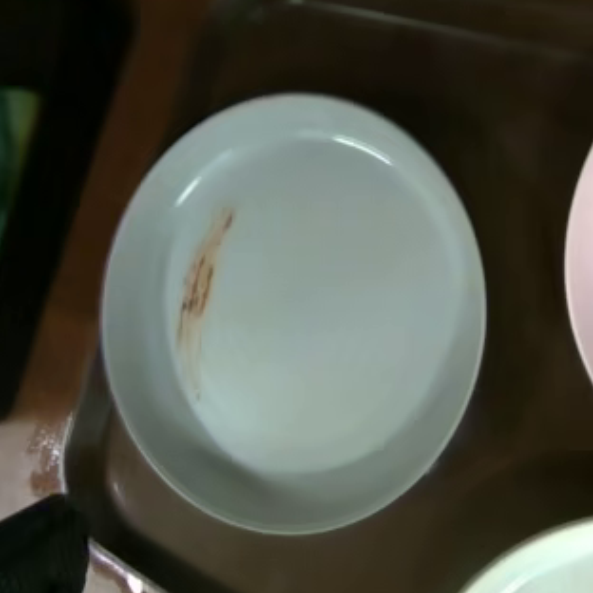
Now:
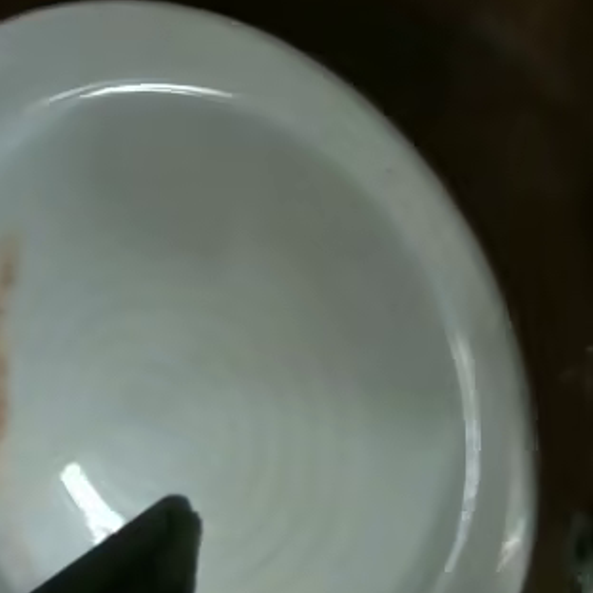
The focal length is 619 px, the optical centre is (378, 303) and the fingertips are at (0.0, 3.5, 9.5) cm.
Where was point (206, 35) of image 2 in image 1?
[368, 120]
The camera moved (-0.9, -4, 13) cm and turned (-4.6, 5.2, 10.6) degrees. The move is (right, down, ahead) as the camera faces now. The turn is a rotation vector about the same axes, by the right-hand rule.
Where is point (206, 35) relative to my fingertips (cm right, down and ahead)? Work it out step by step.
Match in image 1: (368, 120)
Lens distortion: small
With the camera's turn undone = (368, 120) rotated by (4.6, -5.2, -10.6) degrees = (271, 74)
Disparity in x = 271 - 206 = 65 px
Pixels from centre = 271 - 378 = -107 px
Depth = (focal length × move right - pixels from centre × move ahead) / disparity = (619 × (-0.9) - (-107) × 13) / 65 = (-557.1 - (-1391)) / 65 = 833.9 / 65 = 12.8 cm
Right of the camera = (x - centre x) × depth / focal length = (206 - 378) × 12.8 / 619 = -3.6 cm
Down from the camera = (y - centre y) × depth / focal length = (35 - 303) × 12.8 / 619 = -5.5 cm
Offset = (right, down, depth) - fingertips = (-3.6, -5.5, 12.8) - (0.0, 3.5, 9.5) = (-3.6, -9.0, 3.3) cm
Would the fingertips close on that exact spot? no
